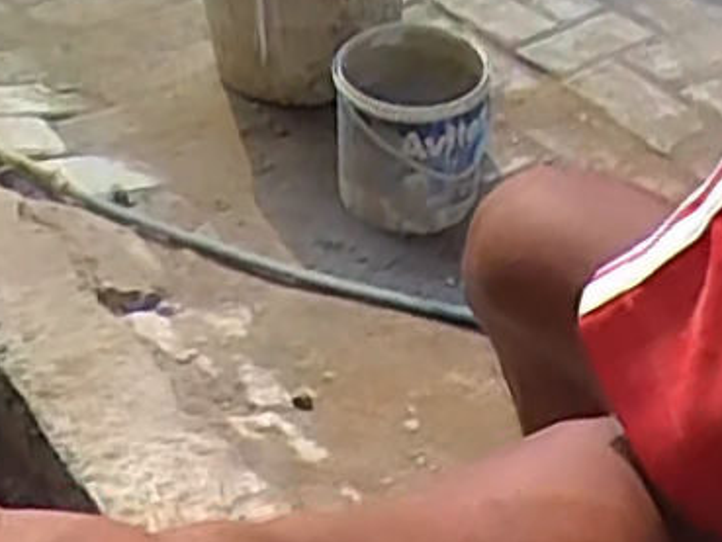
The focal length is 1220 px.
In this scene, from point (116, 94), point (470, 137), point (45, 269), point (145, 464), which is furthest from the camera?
point (116, 94)

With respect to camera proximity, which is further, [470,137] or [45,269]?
[470,137]

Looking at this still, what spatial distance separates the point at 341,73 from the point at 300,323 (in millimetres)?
294

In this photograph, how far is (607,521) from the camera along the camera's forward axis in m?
0.366

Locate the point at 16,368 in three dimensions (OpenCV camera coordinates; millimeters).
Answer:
(-312, 89, 1110)

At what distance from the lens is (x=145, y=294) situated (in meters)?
1.267

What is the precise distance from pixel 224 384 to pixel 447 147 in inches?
15.14

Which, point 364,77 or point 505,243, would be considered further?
point 364,77

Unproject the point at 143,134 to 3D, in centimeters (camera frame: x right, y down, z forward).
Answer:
(-27.2, -17.2, 154.2)

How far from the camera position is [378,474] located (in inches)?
42.58

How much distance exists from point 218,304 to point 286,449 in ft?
0.775

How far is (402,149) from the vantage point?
1.326 metres

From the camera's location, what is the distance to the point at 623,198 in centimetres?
60.0

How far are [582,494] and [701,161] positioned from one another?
117.5cm

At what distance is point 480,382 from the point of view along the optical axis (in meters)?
1.214

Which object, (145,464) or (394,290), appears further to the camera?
(394,290)

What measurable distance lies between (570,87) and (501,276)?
102.2cm

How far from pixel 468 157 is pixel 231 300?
31.9 cm

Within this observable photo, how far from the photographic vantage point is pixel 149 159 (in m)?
1.480

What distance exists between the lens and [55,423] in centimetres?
106.7

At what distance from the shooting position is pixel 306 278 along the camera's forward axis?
1358 millimetres

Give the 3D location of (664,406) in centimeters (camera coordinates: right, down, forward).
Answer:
(9.2, 4.1, 36.6)

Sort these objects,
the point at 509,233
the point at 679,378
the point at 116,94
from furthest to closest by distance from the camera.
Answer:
the point at 116,94 → the point at 509,233 → the point at 679,378
